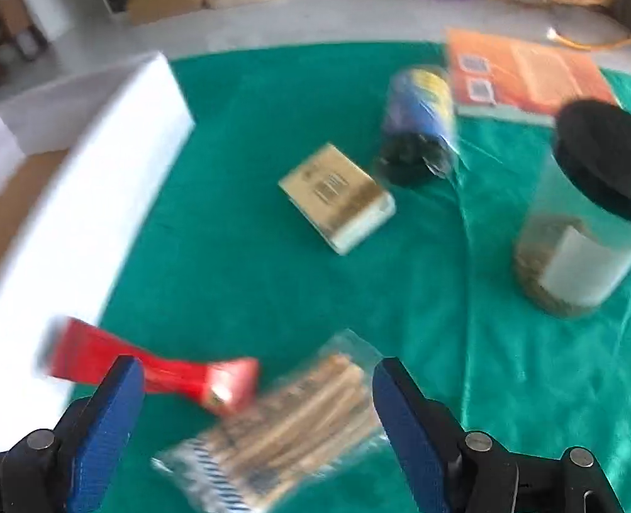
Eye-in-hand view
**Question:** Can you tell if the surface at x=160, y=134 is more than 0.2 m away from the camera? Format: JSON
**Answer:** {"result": true}

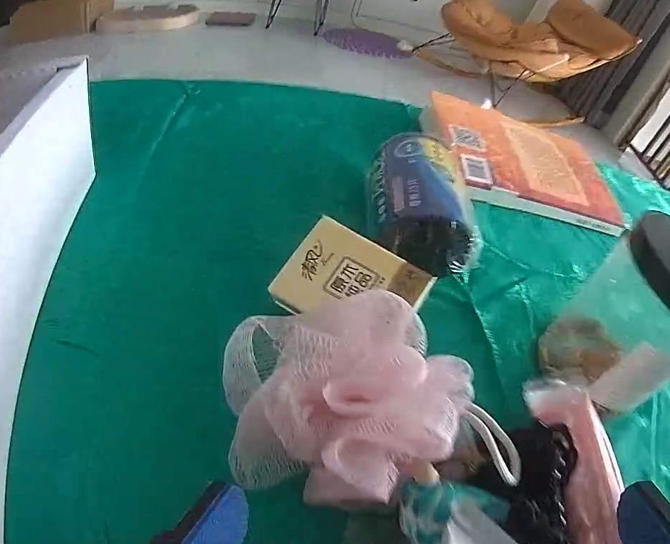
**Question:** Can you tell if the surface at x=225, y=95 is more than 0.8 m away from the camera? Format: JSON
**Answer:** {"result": false}

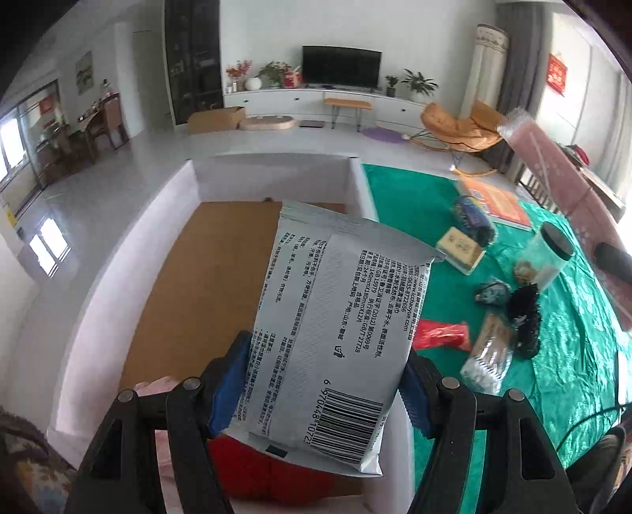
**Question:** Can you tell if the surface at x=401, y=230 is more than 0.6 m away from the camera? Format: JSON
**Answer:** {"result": false}

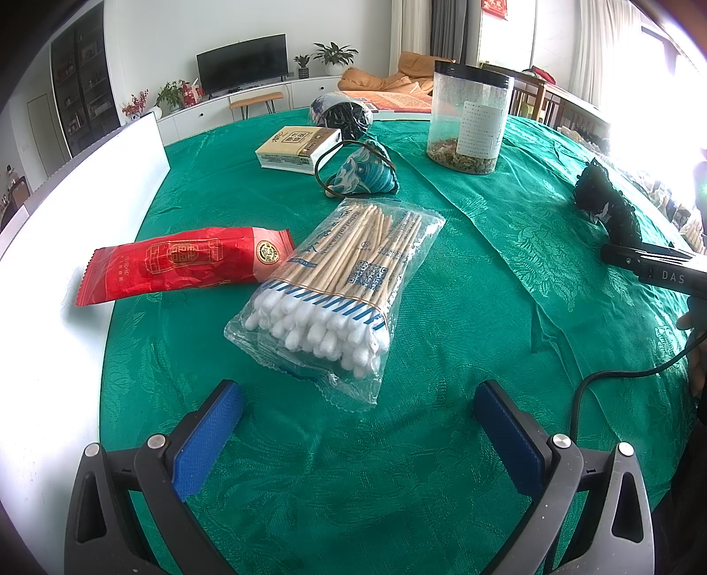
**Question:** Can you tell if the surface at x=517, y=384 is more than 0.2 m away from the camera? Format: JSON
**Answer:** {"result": false}

